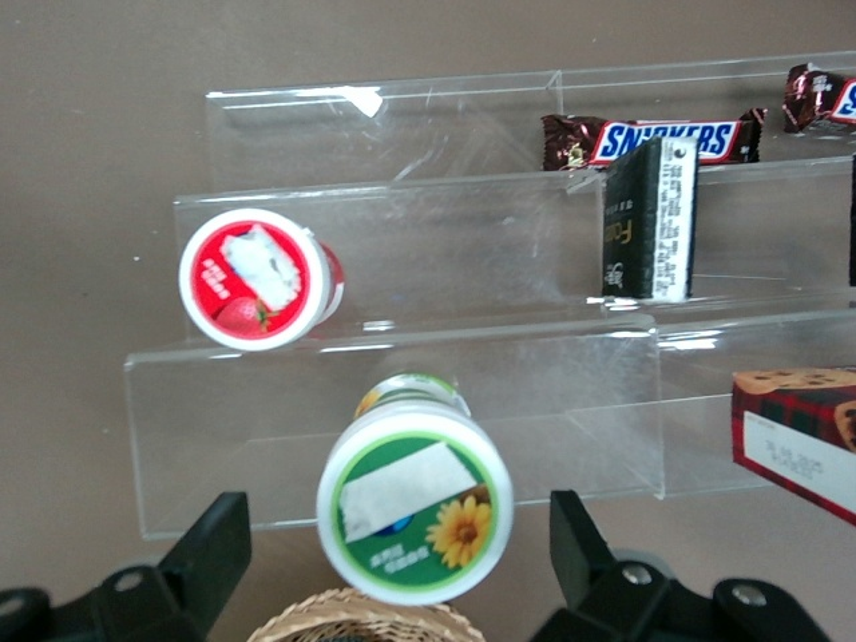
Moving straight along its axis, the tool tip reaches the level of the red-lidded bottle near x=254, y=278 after five centimetres.
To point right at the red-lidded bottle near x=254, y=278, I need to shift six centimetres left and six centimetres up.
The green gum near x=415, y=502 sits fourteen centimetres from the camera.
